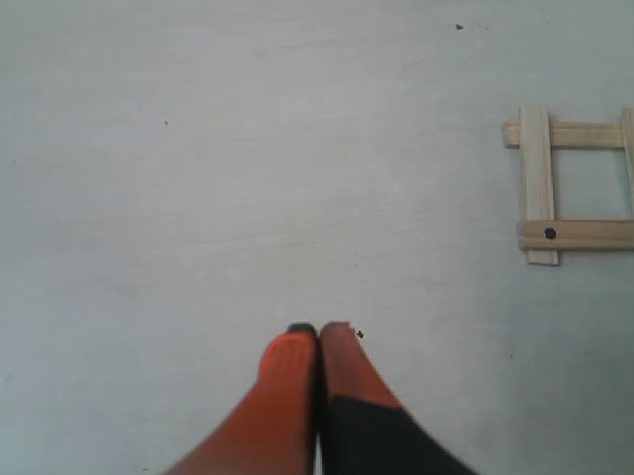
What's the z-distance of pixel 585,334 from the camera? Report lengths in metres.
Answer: 0.331
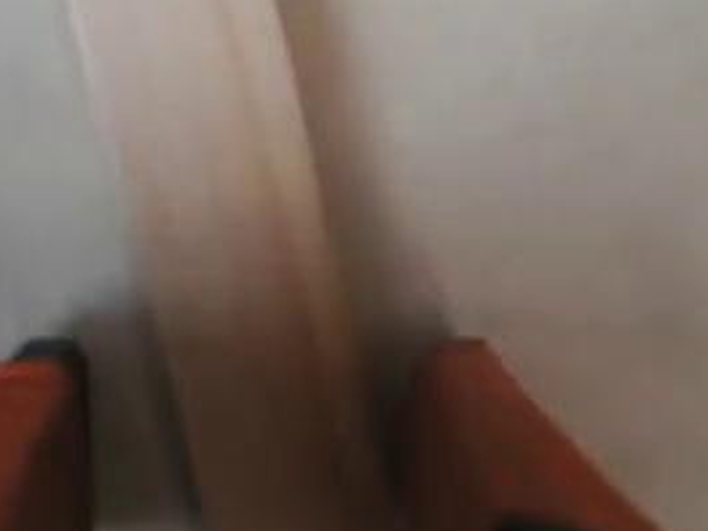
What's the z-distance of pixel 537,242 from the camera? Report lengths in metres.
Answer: 0.123
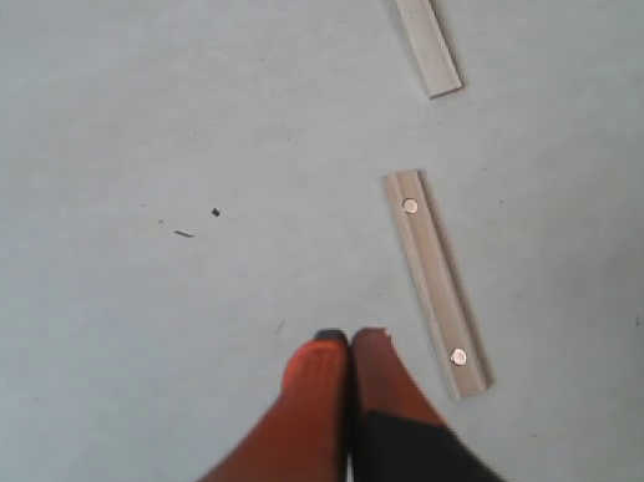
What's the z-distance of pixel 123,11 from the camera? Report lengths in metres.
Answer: 0.313
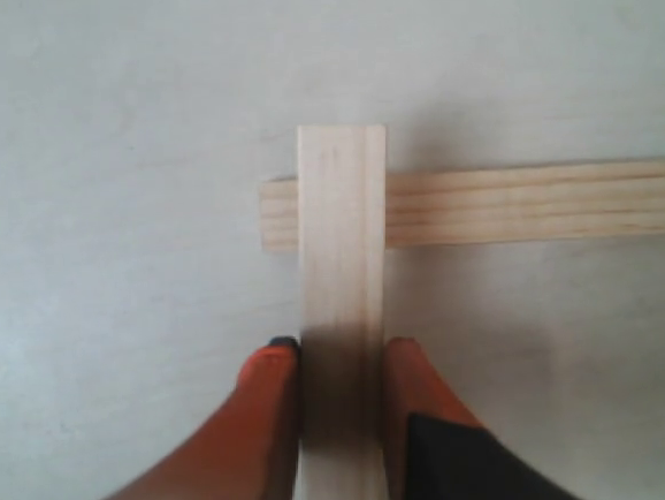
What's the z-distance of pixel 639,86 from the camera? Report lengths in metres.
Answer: 0.136
